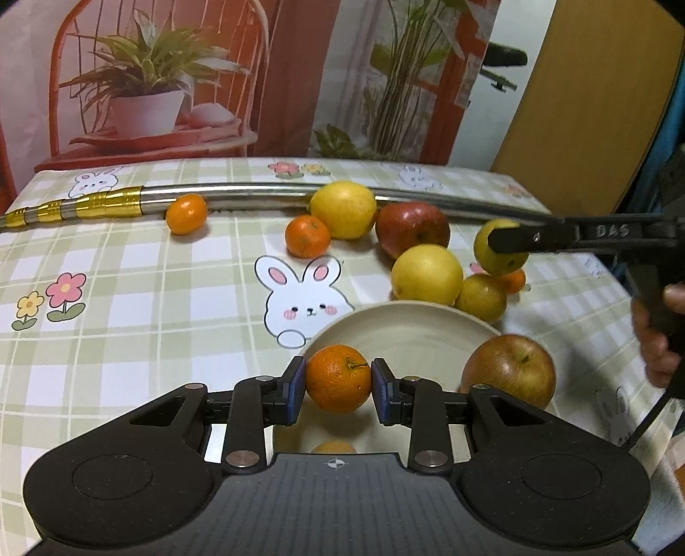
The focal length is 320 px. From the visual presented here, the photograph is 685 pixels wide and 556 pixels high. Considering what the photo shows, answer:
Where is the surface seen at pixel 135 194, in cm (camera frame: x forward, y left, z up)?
(25.4, 19.3, 9.1)

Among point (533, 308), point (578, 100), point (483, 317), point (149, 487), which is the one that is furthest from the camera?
point (578, 100)

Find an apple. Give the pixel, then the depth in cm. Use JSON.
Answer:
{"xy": [510, 370], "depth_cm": 15.5}

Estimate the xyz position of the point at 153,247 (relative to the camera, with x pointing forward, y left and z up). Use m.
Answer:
(0.245, 0.160, 0.036)

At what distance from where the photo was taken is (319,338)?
0.19m

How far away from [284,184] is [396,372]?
0.21 meters

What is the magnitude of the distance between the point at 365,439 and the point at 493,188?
51.1 centimetres

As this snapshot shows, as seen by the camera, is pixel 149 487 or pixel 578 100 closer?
pixel 149 487

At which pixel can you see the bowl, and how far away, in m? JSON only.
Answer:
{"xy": [411, 317], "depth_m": 0.225}

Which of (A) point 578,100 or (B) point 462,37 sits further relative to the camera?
(B) point 462,37

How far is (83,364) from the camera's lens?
15.9cm

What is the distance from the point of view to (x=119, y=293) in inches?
8.05

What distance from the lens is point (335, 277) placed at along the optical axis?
266 millimetres

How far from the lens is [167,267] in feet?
0.77

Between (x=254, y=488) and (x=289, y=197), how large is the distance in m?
0.28

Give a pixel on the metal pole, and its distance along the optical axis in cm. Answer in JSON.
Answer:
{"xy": [240, 193], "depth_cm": 28.8}

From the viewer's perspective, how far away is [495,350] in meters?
0.17

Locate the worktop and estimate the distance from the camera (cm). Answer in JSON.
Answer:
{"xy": [129, 300], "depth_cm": 20.4}

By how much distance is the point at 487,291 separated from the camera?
0.23m

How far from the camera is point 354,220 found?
276 millimetres

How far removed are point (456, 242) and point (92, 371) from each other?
366mm
